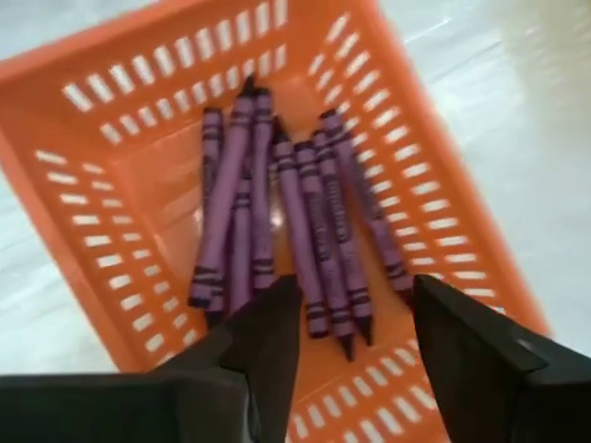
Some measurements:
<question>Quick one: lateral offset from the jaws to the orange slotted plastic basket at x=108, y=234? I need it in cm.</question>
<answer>7.8 left</answer>
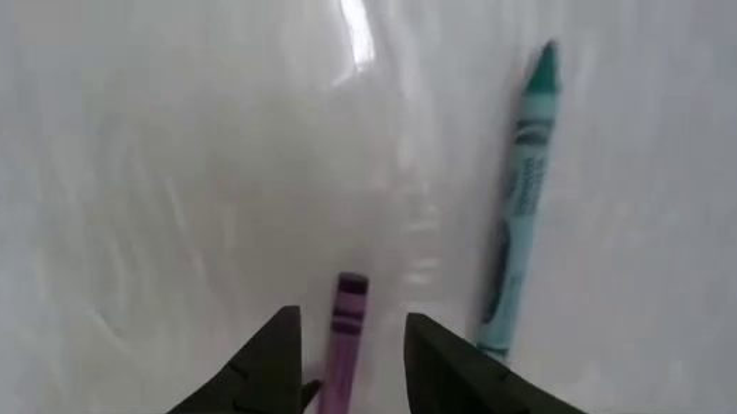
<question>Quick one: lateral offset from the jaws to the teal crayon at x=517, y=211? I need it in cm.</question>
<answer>4.4 right</answer>
